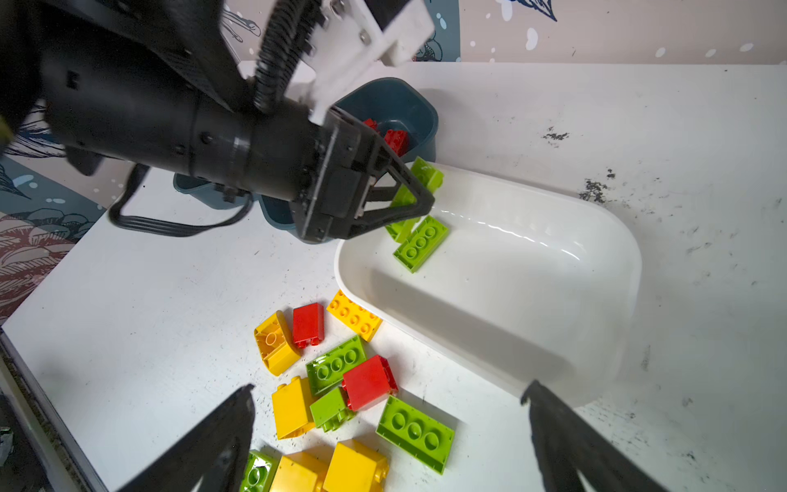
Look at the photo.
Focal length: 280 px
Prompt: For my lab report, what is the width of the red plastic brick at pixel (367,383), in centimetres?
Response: About 4.4 centimetres

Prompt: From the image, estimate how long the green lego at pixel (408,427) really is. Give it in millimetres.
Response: About 64 millimetres

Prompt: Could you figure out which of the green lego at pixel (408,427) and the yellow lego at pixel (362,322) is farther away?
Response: The yellow lego

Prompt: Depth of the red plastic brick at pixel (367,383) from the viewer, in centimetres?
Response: About 25.3 centimetres

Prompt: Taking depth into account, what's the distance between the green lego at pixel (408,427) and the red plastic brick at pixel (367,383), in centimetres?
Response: About 5.0 centimetres

